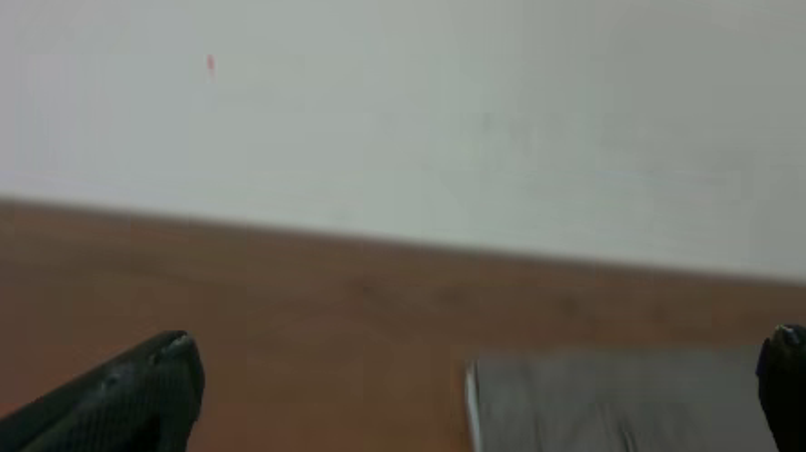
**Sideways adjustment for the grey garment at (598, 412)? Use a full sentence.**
The side-to-side move that centers the gripper on the grey garment at (598, 412) is 0.084 m right.

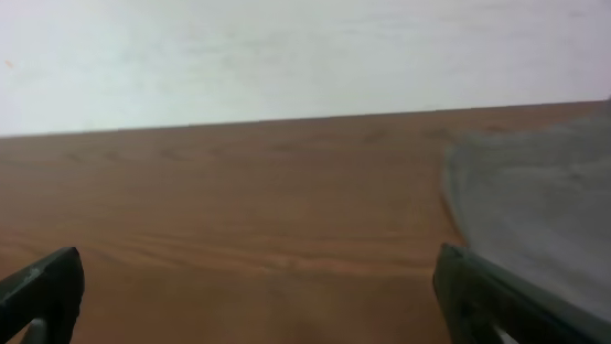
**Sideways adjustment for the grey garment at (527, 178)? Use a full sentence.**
The side-to-side move that centers the gripper on the grey garment at (527, 178) is 0.295 m right.

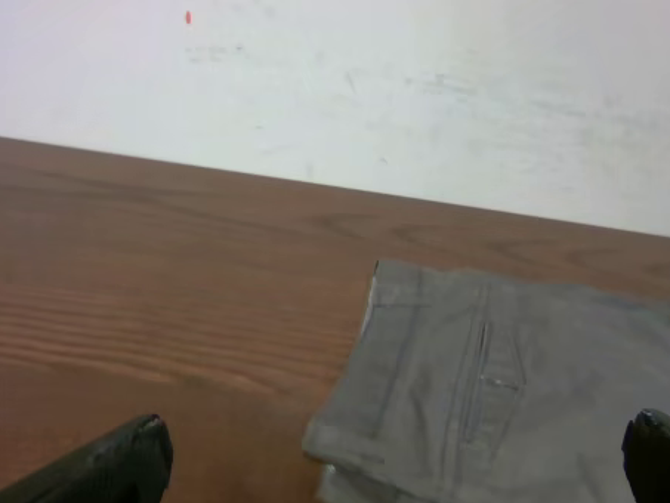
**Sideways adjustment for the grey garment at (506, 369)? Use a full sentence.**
The side-to-side move that centers the gripper on the grey garment at (506, 369) is 0.082 m right.

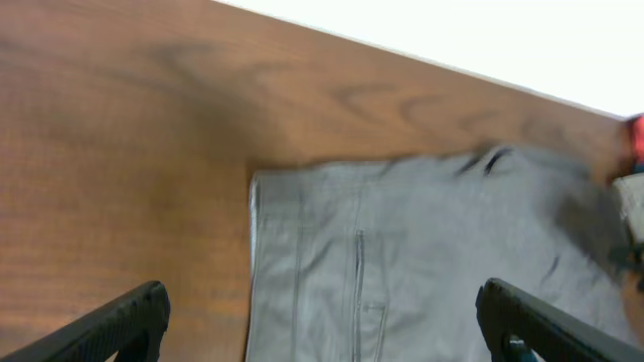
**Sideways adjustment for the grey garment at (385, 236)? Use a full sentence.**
The side-to-side move that centers the gripper on the grey garment at (385, 236) is 0.067 m right.

